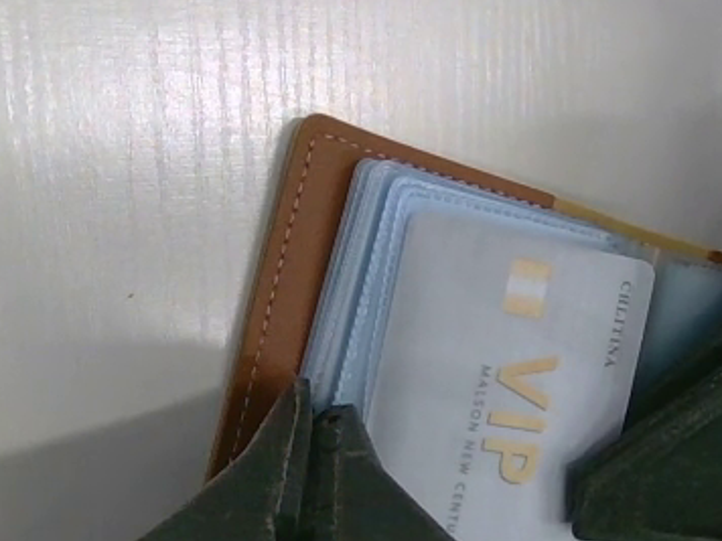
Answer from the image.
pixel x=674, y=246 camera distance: 0.180 m
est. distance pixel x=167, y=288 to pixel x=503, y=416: 0.069 m
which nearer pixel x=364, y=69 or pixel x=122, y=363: Pixel x=122, y=363
